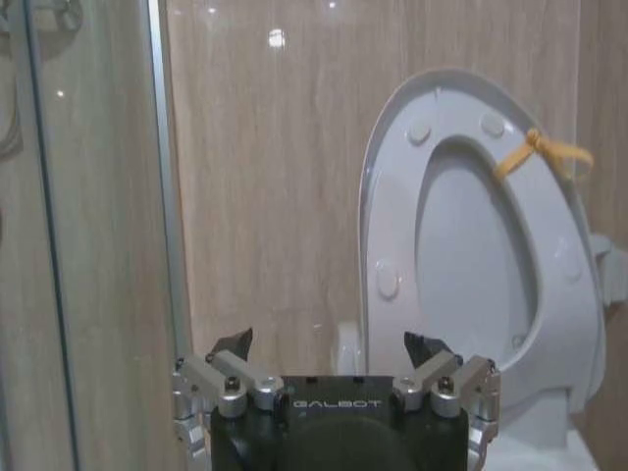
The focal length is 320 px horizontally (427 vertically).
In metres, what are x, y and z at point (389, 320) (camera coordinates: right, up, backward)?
(0.105, -0.090, -0.470)

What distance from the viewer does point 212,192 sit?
2.615 feet

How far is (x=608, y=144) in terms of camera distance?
2.469 feet

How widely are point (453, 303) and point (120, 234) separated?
0.68 m

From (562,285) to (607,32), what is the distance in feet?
1.91

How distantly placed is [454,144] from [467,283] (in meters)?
0.18

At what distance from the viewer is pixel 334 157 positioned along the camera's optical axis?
2.633 ft

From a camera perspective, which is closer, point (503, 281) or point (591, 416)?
point (503, 281)

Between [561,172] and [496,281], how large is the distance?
0.16 metres

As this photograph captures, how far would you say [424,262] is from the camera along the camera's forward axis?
544 mm

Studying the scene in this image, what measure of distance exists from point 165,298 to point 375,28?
2.354 ft

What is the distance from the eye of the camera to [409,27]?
2.579ft

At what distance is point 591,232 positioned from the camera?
0.81 m

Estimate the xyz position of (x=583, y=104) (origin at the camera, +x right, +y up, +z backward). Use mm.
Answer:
(683, 261, -809)

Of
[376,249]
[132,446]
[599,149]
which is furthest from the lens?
[599,149]

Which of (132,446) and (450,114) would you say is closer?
(450,114)

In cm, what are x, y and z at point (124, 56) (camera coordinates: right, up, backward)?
(-43.7, 30.9, -70.7)

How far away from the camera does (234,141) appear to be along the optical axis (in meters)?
0.79

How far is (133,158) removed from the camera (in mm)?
709

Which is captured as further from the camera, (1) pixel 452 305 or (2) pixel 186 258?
(2) pixel 186 258

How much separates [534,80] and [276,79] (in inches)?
26.24

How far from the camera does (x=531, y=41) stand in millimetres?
807

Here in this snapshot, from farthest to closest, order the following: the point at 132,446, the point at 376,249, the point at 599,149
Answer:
the point at 599,149
the point at 132,446
the point at 376,249
